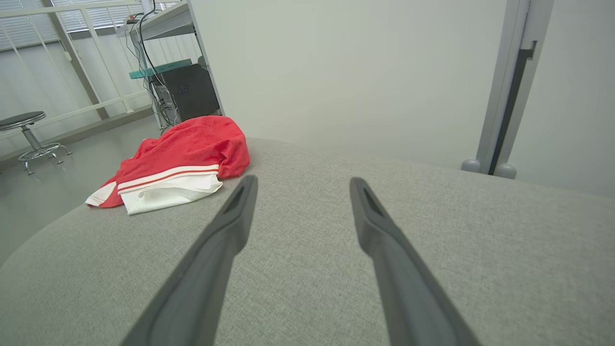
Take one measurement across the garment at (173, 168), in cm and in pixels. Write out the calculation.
Physical size ≈ 27.9 cm
Edge pixels: (94, 206), (244, 135)
Apparent size = √((244 − 94)² + (206 − 135)²) = 166 px
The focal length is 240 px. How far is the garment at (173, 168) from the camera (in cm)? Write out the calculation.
Distance = focal length × physical size / apparent size = 240 × 27.9 / 166 = 40.3 cm
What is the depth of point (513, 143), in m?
0.494
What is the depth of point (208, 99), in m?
2.218
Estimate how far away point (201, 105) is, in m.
2.166
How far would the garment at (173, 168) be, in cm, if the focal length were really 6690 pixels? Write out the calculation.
Distance = focal length × physical size / apparent size = 6690 × 27.9 / 166 = 1124.4 cm
